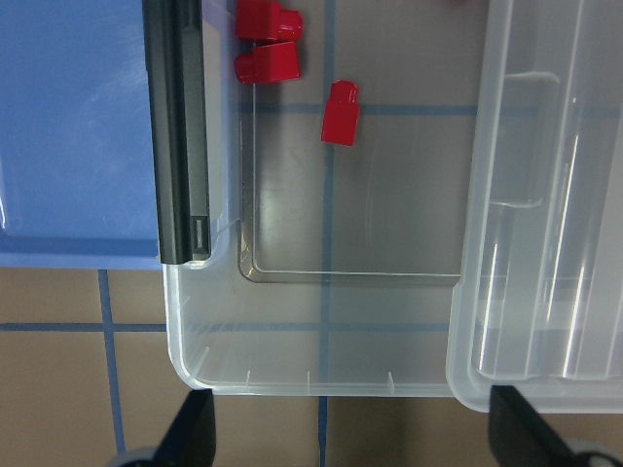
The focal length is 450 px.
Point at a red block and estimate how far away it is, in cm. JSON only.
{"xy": [341, 111], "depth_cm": 41.3}
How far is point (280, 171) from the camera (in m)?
0.461
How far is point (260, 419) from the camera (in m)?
0.537
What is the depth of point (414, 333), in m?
0.508
